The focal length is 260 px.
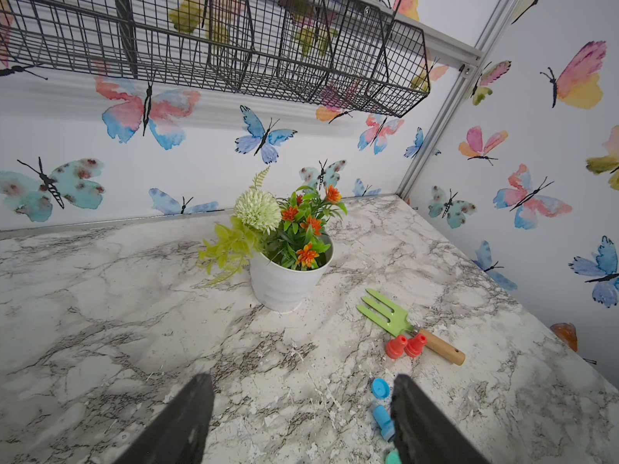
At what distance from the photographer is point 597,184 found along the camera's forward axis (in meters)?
0.582

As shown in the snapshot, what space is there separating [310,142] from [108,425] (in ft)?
1.855

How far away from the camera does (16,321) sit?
303 mm

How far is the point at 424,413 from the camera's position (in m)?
0.069

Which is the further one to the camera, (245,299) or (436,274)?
(436,274)

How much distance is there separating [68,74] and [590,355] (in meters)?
1.110

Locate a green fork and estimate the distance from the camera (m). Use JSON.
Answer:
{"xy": [385, 313], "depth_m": 0.490}

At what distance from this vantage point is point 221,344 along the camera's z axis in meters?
0.360

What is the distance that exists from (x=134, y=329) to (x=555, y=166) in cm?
89.4

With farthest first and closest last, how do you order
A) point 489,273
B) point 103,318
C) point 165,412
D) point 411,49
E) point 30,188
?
point 489,273
point 411,49
point 30,188
point 103,318
point 165,412

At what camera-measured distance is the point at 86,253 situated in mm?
396

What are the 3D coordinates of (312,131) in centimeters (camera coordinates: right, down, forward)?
(0.6, -21.5, 59.9)

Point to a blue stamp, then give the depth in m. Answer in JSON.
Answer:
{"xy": [382, 418], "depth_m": 0.347}

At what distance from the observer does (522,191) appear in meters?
0.687

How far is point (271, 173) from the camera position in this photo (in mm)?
607

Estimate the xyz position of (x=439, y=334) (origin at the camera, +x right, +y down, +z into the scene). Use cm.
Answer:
(24.5, 18.2, 50.1)

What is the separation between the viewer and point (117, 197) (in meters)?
0.457

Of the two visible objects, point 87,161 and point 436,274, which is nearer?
point 87,161

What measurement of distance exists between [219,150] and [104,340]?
0.348m
